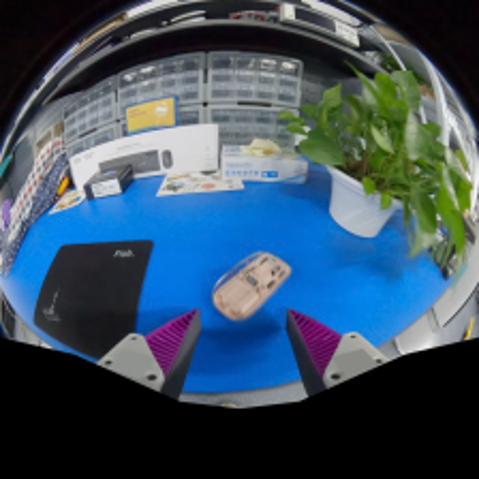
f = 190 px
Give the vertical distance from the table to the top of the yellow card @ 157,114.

Measured up from the table, the highest point of the yellow card @ 157,114 is at 8.6 inches.

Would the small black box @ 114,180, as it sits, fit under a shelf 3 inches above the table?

yes

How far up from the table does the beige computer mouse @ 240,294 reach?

As it sits, the beige computer mouse @ 240,294 is 0.7 inches tall.

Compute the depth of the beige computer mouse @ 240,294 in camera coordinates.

The depth at the beige computer mouse @ 240,294 is 8.3 inches.

